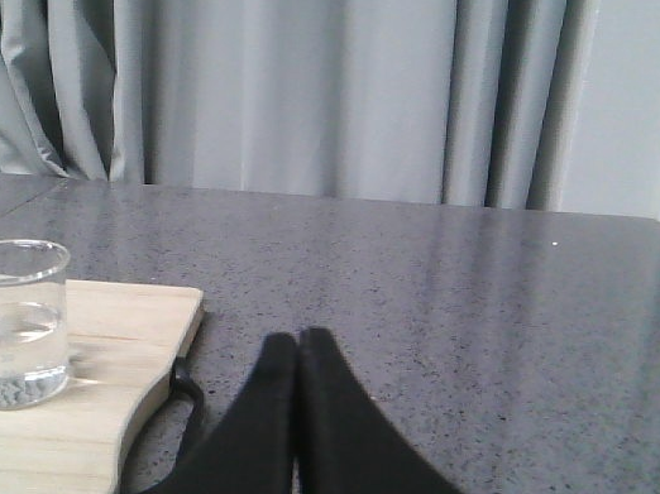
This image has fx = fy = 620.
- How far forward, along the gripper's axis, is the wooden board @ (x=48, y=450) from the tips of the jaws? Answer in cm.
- 9.7 cm.
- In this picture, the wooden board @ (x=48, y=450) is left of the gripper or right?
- Left.
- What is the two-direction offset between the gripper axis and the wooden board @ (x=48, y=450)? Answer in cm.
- Left by 9.9 cm / down by 10.3 cm.
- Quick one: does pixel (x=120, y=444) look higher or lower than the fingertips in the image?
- Lower.
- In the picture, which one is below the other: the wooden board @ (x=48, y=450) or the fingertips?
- The wooden board @ (x=48, y=450).
